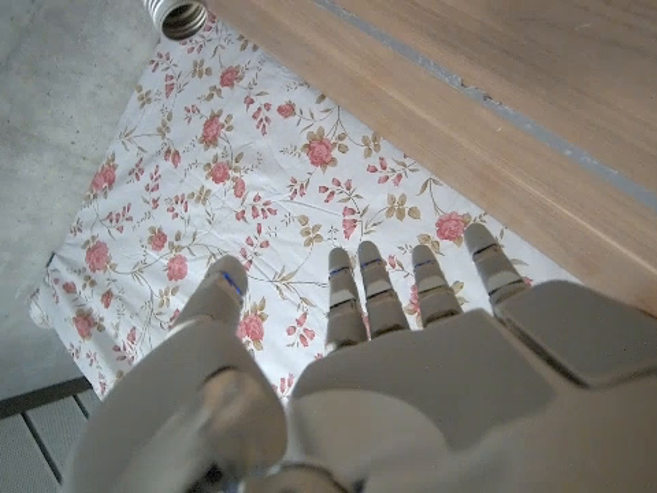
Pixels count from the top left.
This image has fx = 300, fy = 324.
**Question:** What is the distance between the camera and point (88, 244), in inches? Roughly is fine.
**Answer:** About 32 in

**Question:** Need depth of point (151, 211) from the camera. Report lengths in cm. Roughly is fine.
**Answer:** About 76 cm

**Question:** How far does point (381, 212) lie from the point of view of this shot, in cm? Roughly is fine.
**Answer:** About 58 cm

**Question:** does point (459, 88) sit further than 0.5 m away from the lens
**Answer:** No

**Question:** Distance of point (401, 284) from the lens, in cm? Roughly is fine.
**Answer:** About 55 cm

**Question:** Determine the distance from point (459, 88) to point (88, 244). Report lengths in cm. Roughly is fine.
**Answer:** About 94 cm

